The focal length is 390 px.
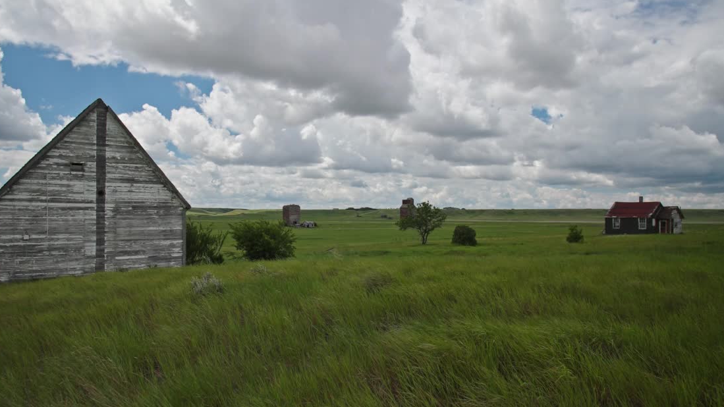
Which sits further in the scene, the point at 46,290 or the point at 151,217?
the point at 151,217

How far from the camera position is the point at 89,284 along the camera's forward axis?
38.2ft

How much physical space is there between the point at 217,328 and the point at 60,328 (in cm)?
329

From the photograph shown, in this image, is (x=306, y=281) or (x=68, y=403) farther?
(x=306, y=281)

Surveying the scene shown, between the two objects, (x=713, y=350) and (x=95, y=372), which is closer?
(x=713, y=350)

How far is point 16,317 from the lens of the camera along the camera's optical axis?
23.8 feet

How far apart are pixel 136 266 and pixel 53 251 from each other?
143 inches

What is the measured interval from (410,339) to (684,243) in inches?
1209

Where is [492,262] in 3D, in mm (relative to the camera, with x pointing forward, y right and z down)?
(10829, 3618, 1659)

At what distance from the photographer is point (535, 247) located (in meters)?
36.2

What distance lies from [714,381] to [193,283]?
8545mm

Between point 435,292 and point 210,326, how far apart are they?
10.9 feet

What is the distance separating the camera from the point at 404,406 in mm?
2881

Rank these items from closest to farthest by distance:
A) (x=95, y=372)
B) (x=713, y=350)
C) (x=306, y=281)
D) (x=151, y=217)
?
1. (x=713, y=350)
2. (x=95, y=372)
3. (x=306, y=281)
4. (x=151, y=217)

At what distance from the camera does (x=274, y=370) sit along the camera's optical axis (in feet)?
11.6

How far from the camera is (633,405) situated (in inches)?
102

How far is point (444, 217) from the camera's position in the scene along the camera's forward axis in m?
54.6

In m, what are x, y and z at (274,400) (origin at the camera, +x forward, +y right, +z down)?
(2.99, -0.70, 1.57)

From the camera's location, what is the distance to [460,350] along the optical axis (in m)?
3.41

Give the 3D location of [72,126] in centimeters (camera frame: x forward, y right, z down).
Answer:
(1881, -1438, -382)

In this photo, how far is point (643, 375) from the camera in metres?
2.78

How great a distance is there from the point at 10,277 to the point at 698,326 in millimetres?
23717

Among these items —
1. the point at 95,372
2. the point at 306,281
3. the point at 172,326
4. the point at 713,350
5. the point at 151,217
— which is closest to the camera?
the point at 713,350
